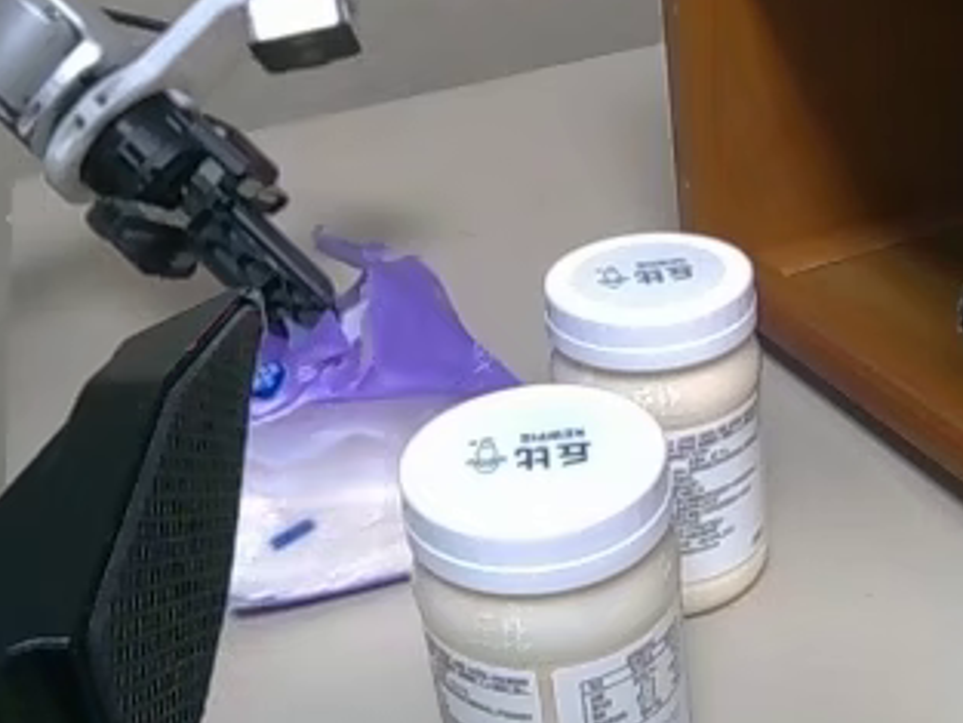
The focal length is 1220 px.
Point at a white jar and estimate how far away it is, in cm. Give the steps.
Location: (536, 484)
Edges: (427, 634), (678, 610)
Size in the image = sqrt((678 - 427)^2 + (634 - 610)^2) = 252 px
Actual size ≈ 5.4 cm
Distance from the camera = focal length * actual size / size in the image = 1220 * 5.4 / 252 = 26.1 cm
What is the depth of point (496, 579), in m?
0.242
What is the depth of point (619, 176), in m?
0.645
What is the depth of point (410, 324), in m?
0.415
